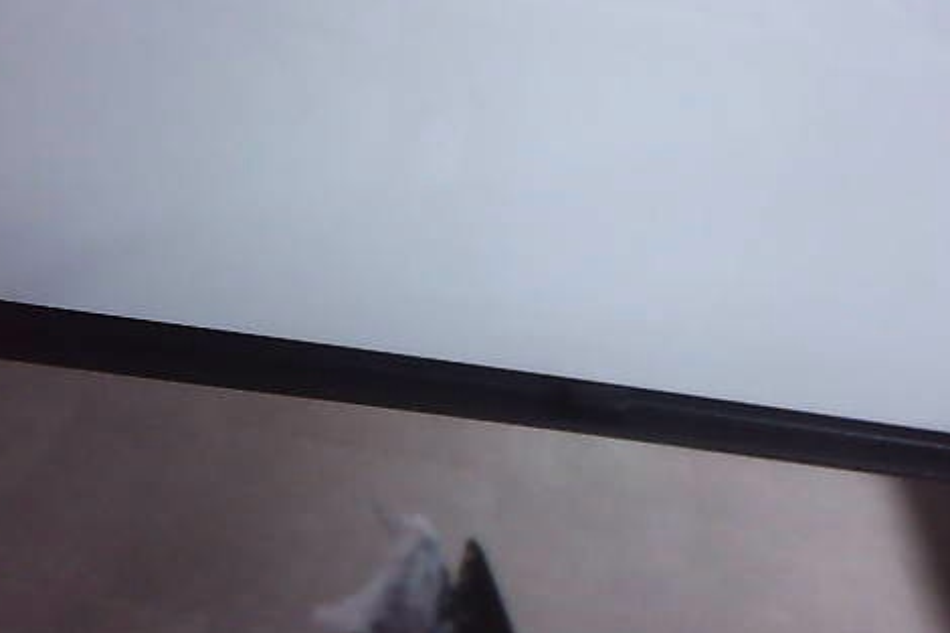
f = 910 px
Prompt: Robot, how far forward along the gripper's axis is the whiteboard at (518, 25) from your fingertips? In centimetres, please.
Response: Around 32.3 cm

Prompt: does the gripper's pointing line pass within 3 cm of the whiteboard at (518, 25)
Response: No

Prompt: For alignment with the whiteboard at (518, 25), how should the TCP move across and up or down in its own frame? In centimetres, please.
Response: 0.1 cm to the left, then 4.4 cm down

